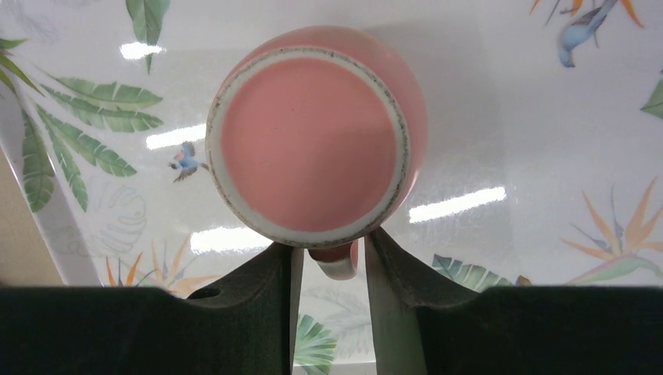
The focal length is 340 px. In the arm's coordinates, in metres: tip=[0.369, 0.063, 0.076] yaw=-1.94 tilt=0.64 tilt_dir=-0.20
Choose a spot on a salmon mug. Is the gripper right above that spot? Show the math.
Salmon mug: at (316, 140)
Going straight down, the gripper lands at: (334, 227)
Gap right in the picture ≈ 0.004 m
Gap up in the picture ≈ 0.045 m
Picture right, in the arm's axes = (cos(yaw), sin(yaw)) = (cos(-1.94), sin(-1.94)) = (-0.361, -0.933)
Picture up, in the arm's axes = (-sin(yaw), cos(yaw)) = (0.933, -0.361)
Move = gap right × picture right + gap up × picture up = 0.004 × (-0.361, -0.933) + 0.045 × (0.933, -0.361) = (0.041, -0.020) m
Target = tip + move = (0.369, 0.063) + (0.041, -0.020) = (0.410, 0.043) m
Length of the move = √(0.041² + (-0.020)²) = 0.046 m
Lined up (within 0.02 m)? 0.046 ≥ 0.02, so no
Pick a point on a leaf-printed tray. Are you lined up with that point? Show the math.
Leaf-printed tray: at (530, 210)
Going straight down, the gripper lands at: (334, 227)
Gap right in the picture ≈ 0.107 m
Gap up in the picture ≈ -0.009 m, after correcting for the viewing angle (in raw pixels, the point is above the landing spot)
Picture right, in the arm's axes = (cos(yaw), sin(yaw)) = (cos(-1.94), sin(-1.94)) = (-0.361, -0.933)
Picture up, in the arm's axes = (-sin(yaw), cos(yaw)) = (0.933, -0.361)
Move = gap right × picture right + gap up × picture up = 0.107 × (-0.361, -0.933) + (-0.009) × (0.933, -0.361) = (-0.047, -0.097) m
Target = tip + move = (0.369, 0.063) + (-0.047, -0.097) = (0.322, -0.034) m
Length of the move = √((-0.047)² + (-0.097)²) = 0.108 m
Lined up (within 0.02 m)? 0.108 ≥ 0.02, so no
